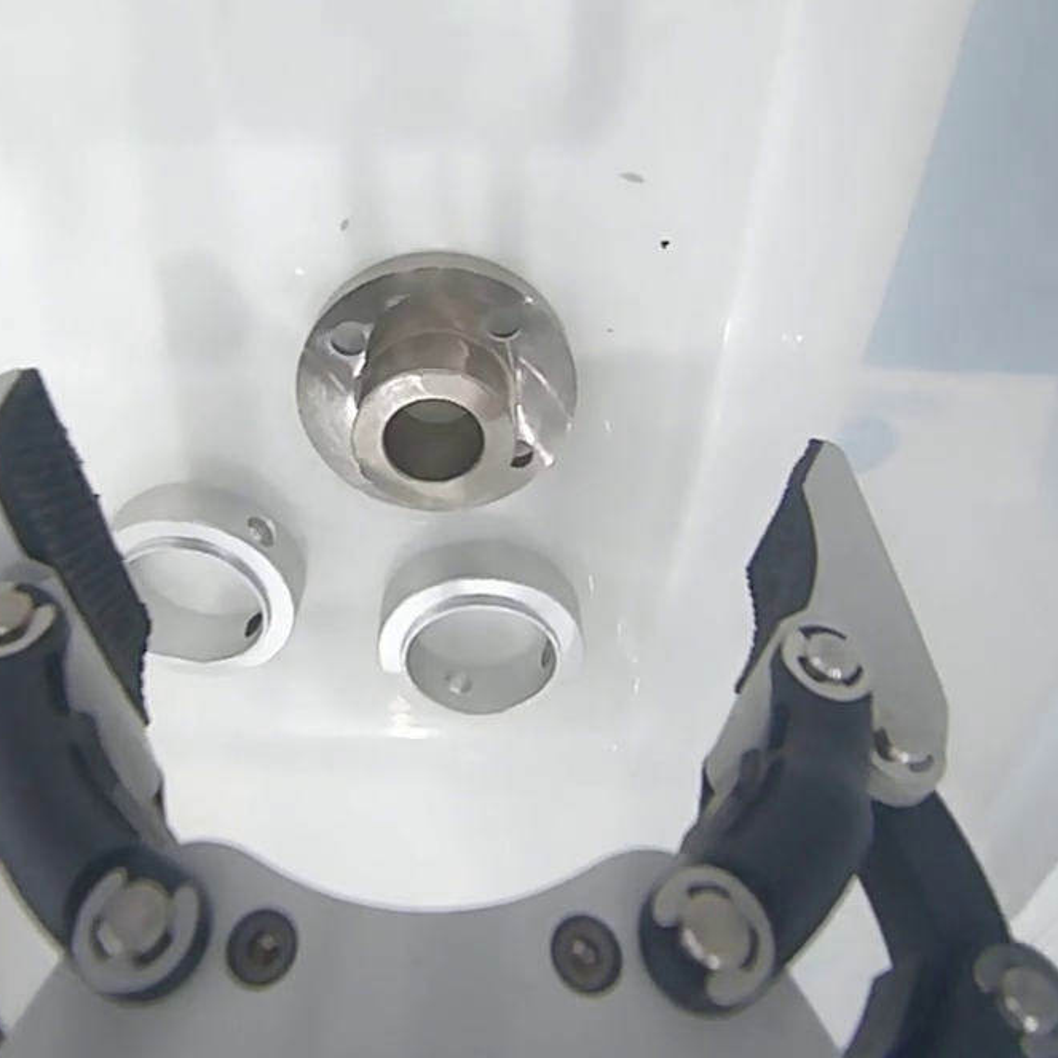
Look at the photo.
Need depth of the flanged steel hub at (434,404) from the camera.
It's 13.9 centimeters away.

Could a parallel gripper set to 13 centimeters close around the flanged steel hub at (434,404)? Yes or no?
Yes

